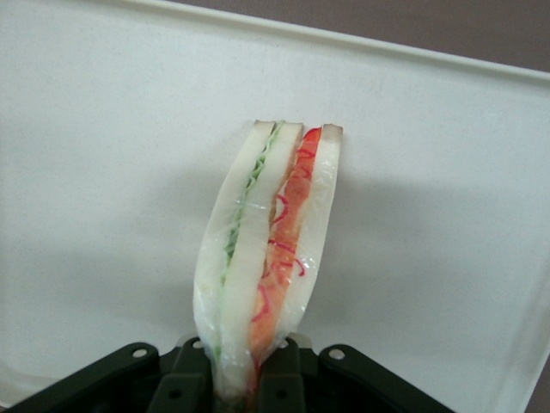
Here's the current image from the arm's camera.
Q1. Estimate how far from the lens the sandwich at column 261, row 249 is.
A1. Approximately 12.1 centimetres

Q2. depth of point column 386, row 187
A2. Approximately 19.8 centimetres

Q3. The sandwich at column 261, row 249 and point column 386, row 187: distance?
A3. Approximately 10.8 centimetres

